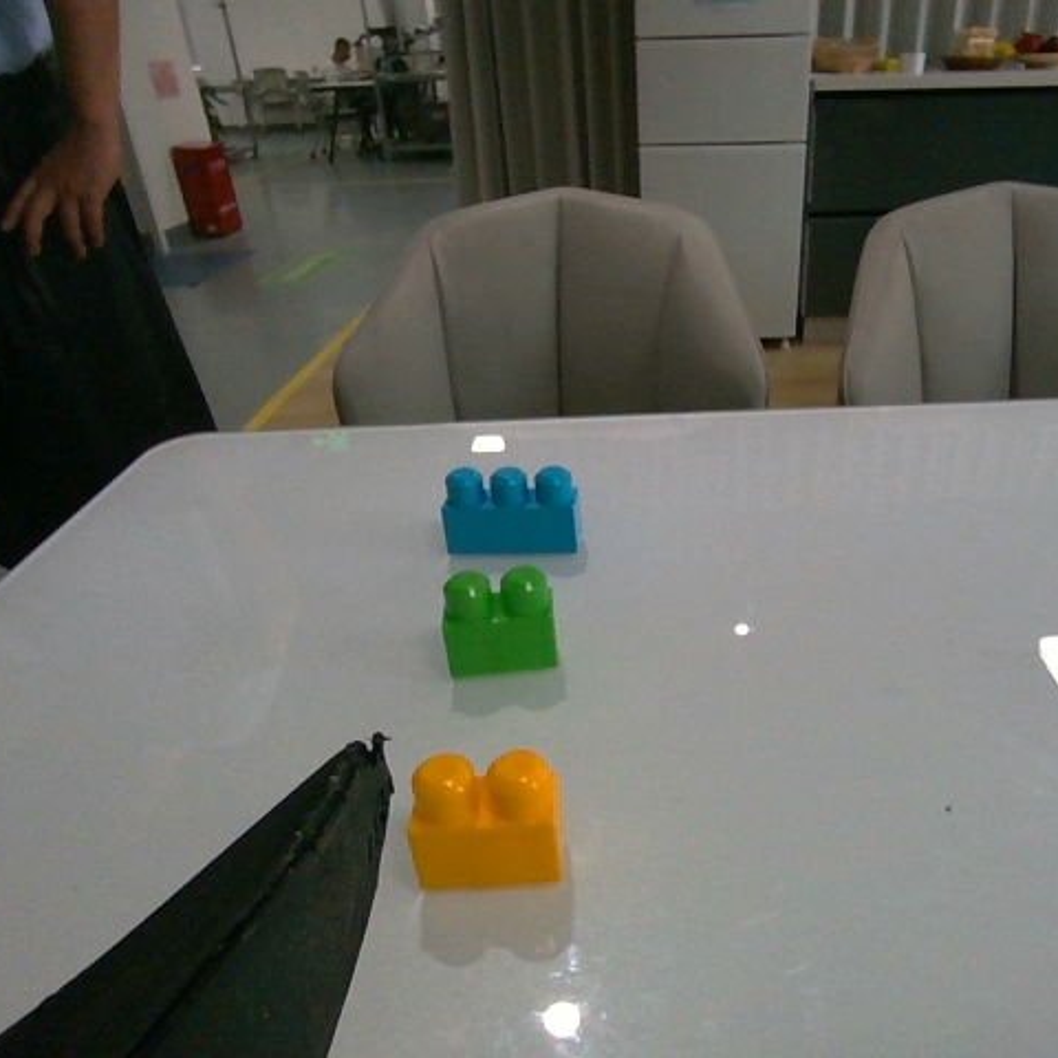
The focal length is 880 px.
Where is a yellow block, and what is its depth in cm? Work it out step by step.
Location: (486, 821)
Endpoints: (408, 825), (559, 816)
Apparent span = sqrt((559 - 408)^2 + (825 - 816)^2) = 151 px
Physical span: about 6.4 cm
Distance from the camera = focal length * physical span / apparent span = 880 * 6.4 / 151 = 37.3 cm
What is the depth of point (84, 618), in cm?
59.6
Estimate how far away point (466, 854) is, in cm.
37.4
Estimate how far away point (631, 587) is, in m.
0.595
